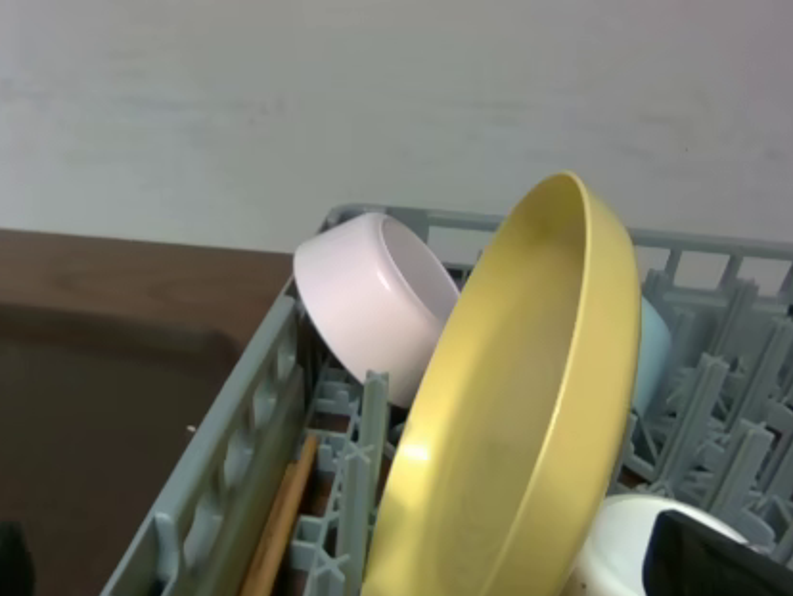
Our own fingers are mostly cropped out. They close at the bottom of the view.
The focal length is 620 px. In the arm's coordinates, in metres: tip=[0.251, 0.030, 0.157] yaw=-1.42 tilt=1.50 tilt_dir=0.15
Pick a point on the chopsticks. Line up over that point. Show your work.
Chopsticks: at (274, 547)
Going straight down, the gripper lands: below the picture
Offset right in the picture ≈ -0.022 m
Offset up in the picture ≈ 0.132 m
Picture right, in the arm's axes = (cos(yaw), sin(yaw)) = (cos(-1.42), sin(-1.42)) = (0.150, -0.989)
Picture up, in the arm's axes = (-sin(yaw), cos(yaw)) = (0.989, 0.150)
Move = offset right * picture right + offset up * picture up = -0.022 * (0.150, -0.989) + 0.132 * (0.989, 0.150) = (0.127, 0.042) m
Goal = tip + move = (0.251, 0.030) + (0.127, 0.042) = (0.378, 0.072) m
Distance to move = sqrt(0.127^2 + 0.042^2) = 0.134 m
Lined up before the move (within 0.02 m)? 0.134 >= 0.02, so no
